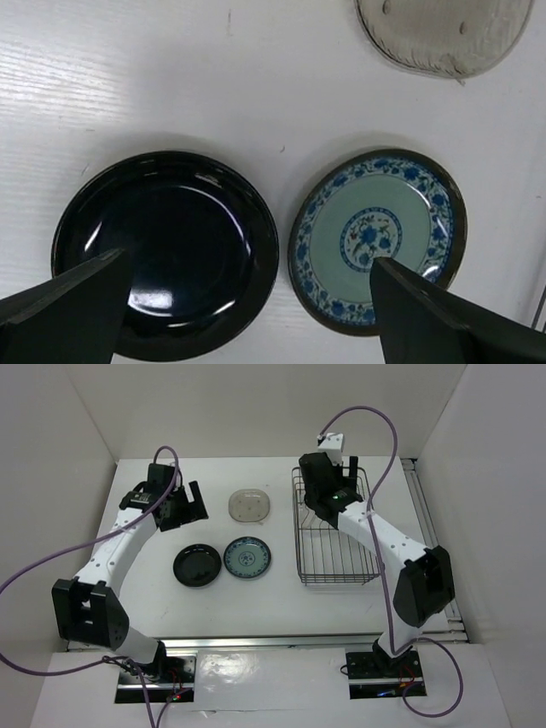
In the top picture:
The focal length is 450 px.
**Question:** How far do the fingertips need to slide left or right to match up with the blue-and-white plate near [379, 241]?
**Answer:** About 94mm to the right, I think.

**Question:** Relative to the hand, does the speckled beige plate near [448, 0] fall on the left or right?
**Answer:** The answer is right.

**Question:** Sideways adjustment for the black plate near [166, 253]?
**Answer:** My estimate is 64mm to the left.

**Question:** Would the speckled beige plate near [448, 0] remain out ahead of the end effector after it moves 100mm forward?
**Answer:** Yep

